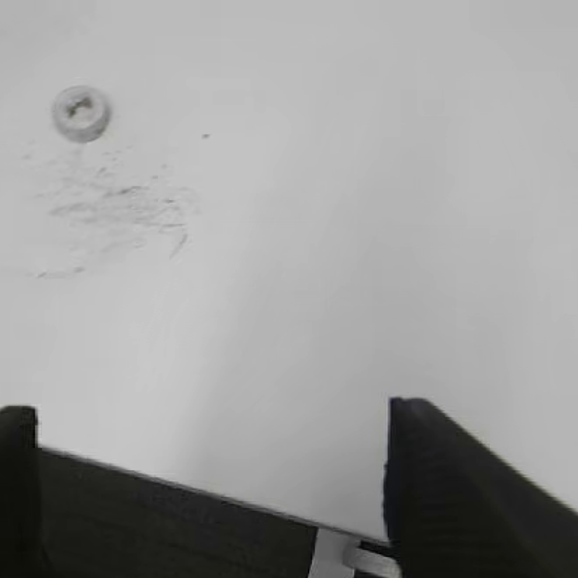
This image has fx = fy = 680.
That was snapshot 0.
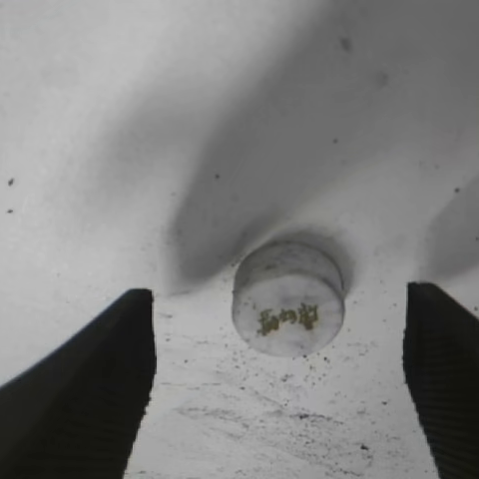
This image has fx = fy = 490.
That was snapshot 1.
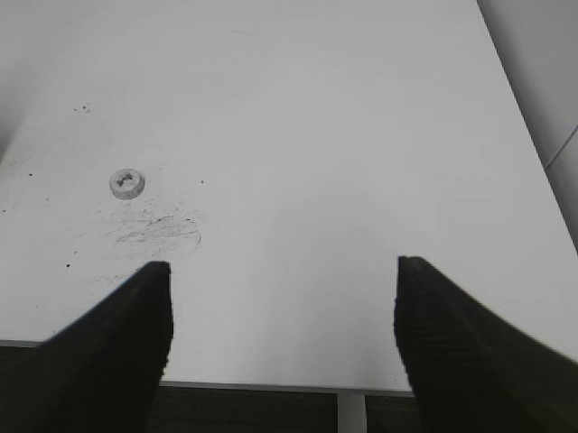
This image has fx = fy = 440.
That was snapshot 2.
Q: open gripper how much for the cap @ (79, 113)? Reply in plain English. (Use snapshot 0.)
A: Approximately 0.03 m.
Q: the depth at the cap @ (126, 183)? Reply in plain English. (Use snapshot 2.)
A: Somewhere near 0.42 m.
